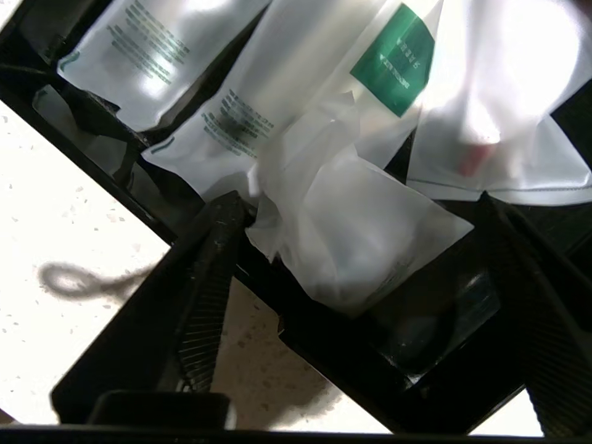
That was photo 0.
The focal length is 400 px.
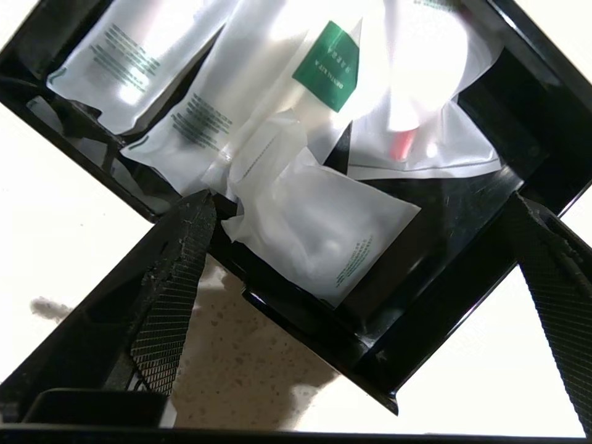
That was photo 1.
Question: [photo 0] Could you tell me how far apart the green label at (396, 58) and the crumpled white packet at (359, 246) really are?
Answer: 67 millimetres

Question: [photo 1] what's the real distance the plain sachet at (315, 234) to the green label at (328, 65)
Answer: 74 millimetres

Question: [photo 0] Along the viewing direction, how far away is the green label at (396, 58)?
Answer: 140 millimetres

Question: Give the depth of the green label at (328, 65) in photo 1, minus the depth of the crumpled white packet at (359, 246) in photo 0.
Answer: 40 millimetres

